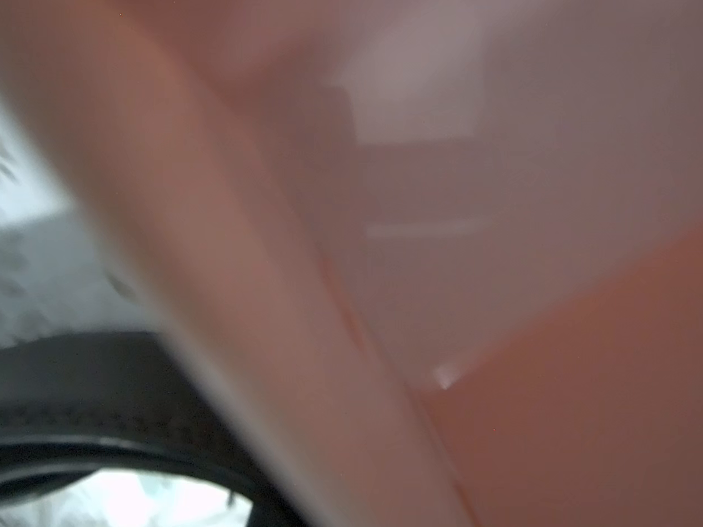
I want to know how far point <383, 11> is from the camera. The depth of point <383, 11> is 0.075 metres.
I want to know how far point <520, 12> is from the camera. The depth of point <520, 12> is 0.078 metres.
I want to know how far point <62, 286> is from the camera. The depth of point <62, 286> is 0.079 metres.
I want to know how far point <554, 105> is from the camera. The depth of point <554, 105> is 0.082 metres.
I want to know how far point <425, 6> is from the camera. The depth of point <425, 6> is 0.076 metres.
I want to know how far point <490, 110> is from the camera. The depth of point <490, 110> is 0.081 metres.
